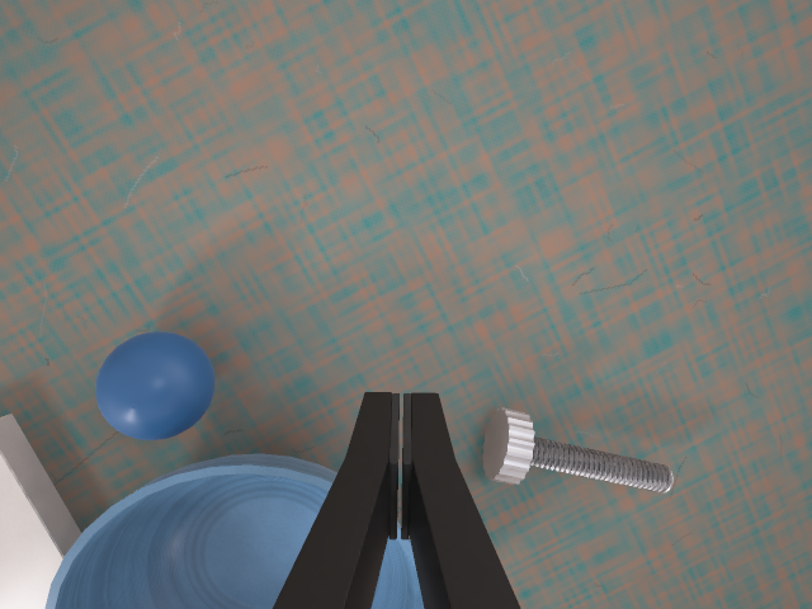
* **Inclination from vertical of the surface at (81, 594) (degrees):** 21°
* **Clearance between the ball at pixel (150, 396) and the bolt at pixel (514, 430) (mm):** 111 mm
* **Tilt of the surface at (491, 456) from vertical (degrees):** 0°
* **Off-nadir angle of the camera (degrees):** 12°
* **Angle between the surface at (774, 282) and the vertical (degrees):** 90°
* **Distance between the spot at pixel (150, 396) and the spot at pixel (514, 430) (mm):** 130 mm
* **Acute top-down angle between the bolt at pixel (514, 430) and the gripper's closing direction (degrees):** 14°
